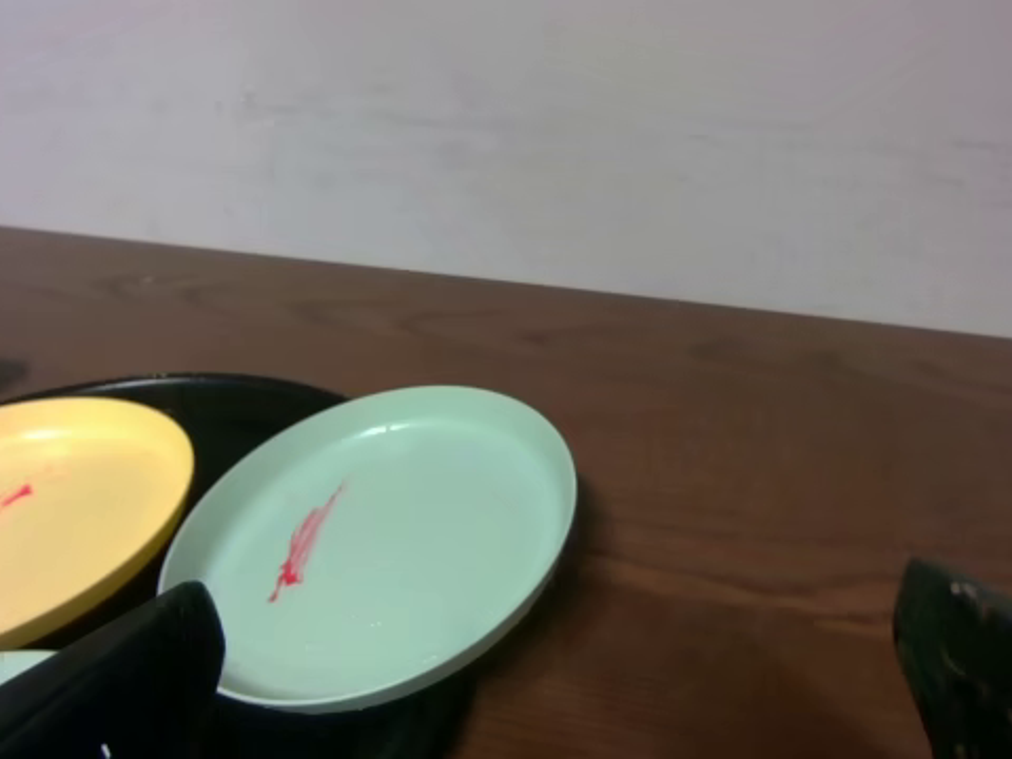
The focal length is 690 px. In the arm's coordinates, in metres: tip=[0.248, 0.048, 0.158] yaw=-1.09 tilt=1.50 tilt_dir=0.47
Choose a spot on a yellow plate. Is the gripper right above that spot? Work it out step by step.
Yellow plate: pixel (26, 494)
Where the gripper would land: below the image
Gap right in the image ≈ -0.266 m
Gap up in the image ≈ 0.218 m
Image right, in the arm's axes = (cos(yaw), sin(yaw)) = (cos(-1.09), sin(-1.09)) = (0.462, -0.887)
Image up, in the arm's axes = (-sin(yaw), cos(yaw)) = (0.887, 0.462)
Move = gap right · image right + gap up · image up = -0.266 · (0.462, -0.887) + 0.218 · (0.887, 0.462) = (0.070, 0.337) m
New position = tip + move = (0.248, 0.048) + (0.070, 0.337) = (0.318, 0.385) m
Distance to move = √(0.070² + 0.337²) = 0.344 m
Lined up (within 0.02 m)? 0.344 ≥ 0.02, so no
